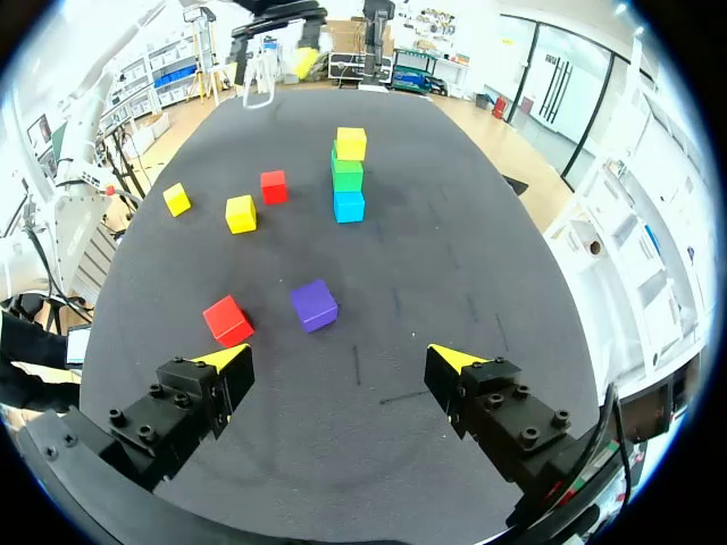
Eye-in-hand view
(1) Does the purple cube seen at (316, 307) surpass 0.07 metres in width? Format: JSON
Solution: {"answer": false}
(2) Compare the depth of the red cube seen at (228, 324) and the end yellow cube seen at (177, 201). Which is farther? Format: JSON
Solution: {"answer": "end yellow cube"}
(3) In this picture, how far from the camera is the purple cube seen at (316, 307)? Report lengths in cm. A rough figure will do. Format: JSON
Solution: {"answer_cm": 19}
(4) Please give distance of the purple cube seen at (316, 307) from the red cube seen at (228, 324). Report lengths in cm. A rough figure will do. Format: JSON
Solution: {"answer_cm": 7}
